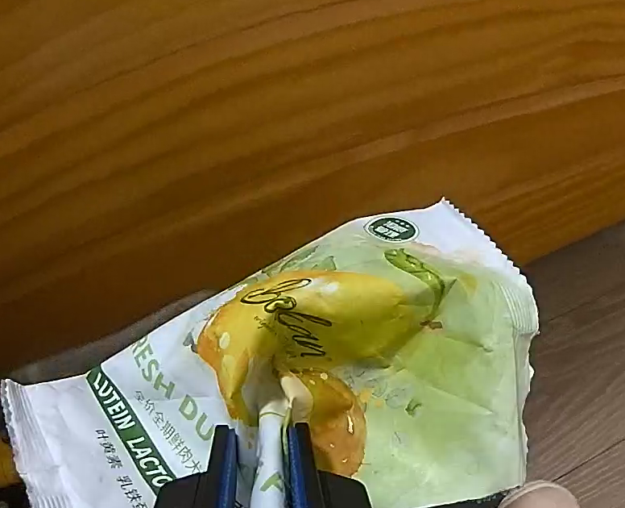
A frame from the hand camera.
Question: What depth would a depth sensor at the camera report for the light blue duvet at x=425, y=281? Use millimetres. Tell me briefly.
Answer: I don't see any light blue duvet in this image.

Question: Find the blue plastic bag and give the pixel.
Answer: I can't see the blue plastic bag here.

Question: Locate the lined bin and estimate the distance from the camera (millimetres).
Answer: There isn't a lined bin in this view.

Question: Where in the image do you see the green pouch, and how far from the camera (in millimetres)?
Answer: x=345, y=343, 120 millimetres

